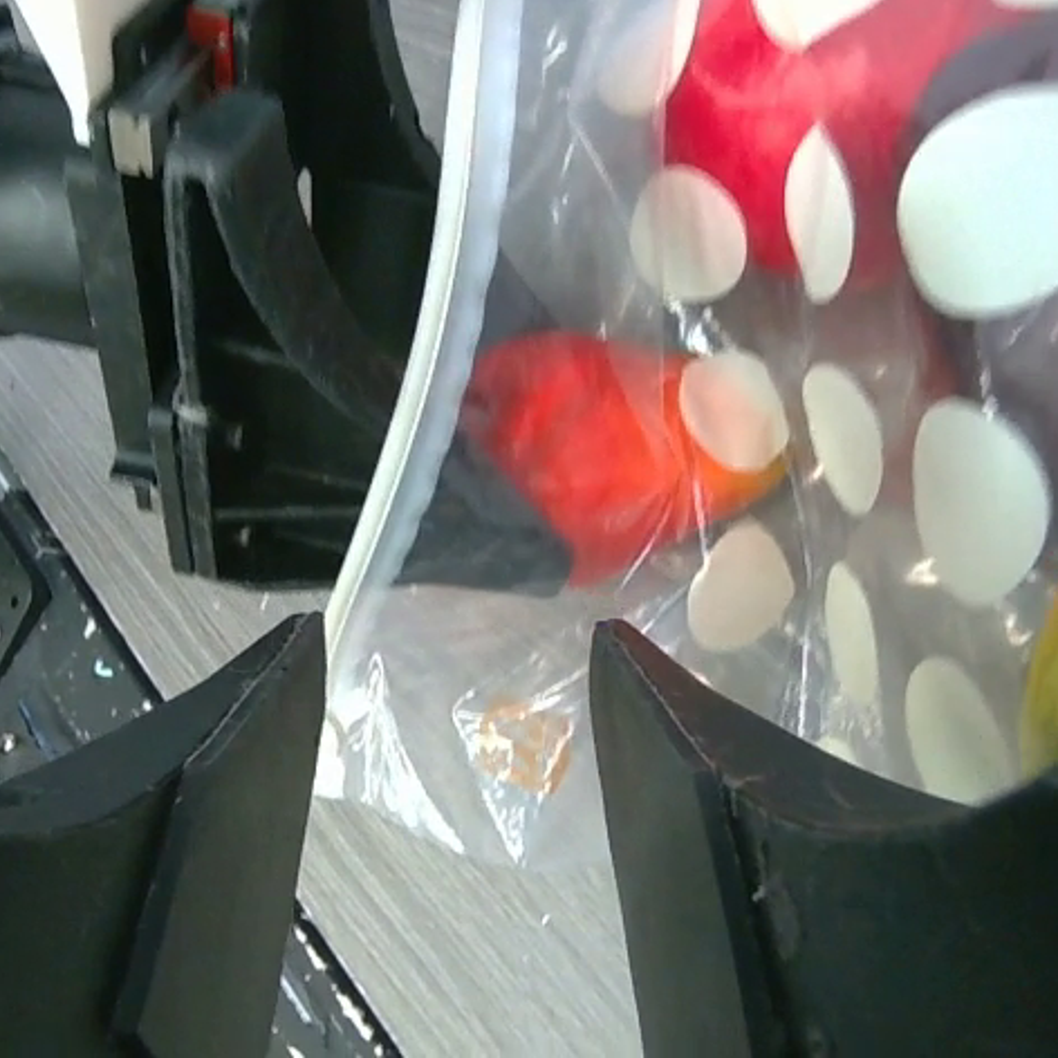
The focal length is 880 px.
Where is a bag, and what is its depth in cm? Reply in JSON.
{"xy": [695, 160], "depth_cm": 17.5}
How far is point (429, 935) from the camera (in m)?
0.269
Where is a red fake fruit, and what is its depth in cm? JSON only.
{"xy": [577, 418], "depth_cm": 19.1}
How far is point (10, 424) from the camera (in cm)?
44.4
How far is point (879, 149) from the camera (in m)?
0.136
